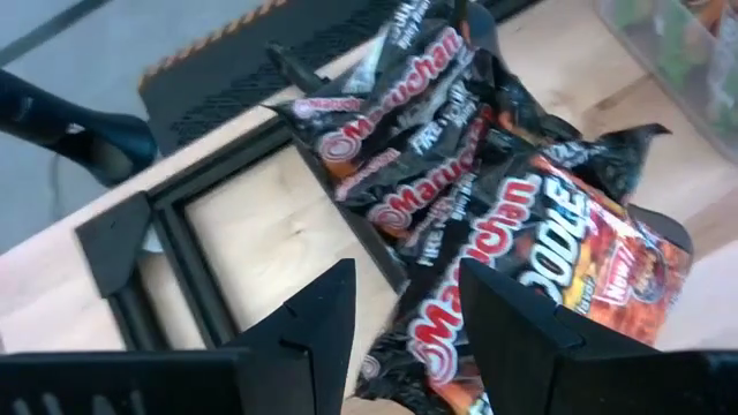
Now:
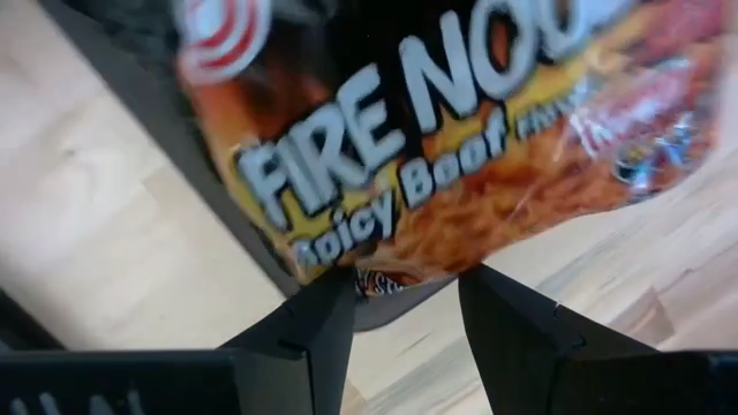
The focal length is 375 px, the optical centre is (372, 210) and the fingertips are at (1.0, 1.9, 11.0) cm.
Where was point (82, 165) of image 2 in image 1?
[302, 240]
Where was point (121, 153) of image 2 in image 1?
[326, 235]
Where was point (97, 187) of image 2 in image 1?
[306, 256]
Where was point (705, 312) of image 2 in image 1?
out of view
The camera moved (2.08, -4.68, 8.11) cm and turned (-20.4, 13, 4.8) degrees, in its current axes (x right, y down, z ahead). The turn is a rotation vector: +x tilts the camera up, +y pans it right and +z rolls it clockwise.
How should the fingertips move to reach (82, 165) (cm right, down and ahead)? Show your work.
In image 1: (302, 240)
Lens distortion: small
Corrected for the turn = (302, 240) rotated by (20.4, -13, -4.8) degrees = (201, 111)
Parallax in x = 201 - 82 = 119 px
Pixels from centre = 201 - 372 = -171 px
Depth = (focal length * move right - pixels from centre * move ahead) / parallax = (375 * 2.08 - (-171) * 8.11) / 119 = (780 - (-1386.81)) / 119 = 2166.81 / 119 = 18.2 cm
Right of the camera ~ -14.3 cm
Down from the camera ~ -2.2 cm
Offset = (right, down, depth) - fingertips = (-14.3, -2.2, 18.2) - (1.0, 1.9, 11.0) = (-15.3, -4.1, 7.2) cm
If I closed now, would that point be between the fingertips? no
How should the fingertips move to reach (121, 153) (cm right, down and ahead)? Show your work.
In image 1: (326, 235)
Lens distortion: small
Corrected for the turn = (326, 235) rotated by (20.4, -13, -4.8) degrees = (227, 103)
Parallax in x = 227 - 121 = 106 px
Pixels from centre = 227 - 372 = -145 px
Depth = (focal length * move right - pixels from centre * move ahead) / parallax = (375 * 2.08 - (-145) * 8.11) / 106 = (780 - (-1175.95)) / 106 = 1955.95 / 106 = 18.5 cm
Right of the camera = (x - centre x) * depth / focal length = (121 - 372) * 18.5 / 375 = -12.4 cm
Down from the camera = (y - centre y) * depth / focal length = (153 - 210) * 18.5 / 375 = -2.8 cm
Offset = (right, down, depth) - fingertips = (-12.4, -2.8, 18.5) - (1.0, 1.9, 11.0) = (-13.4, -4.7, 7.5) cm
If I closed now, would that point be between the fingertips? no
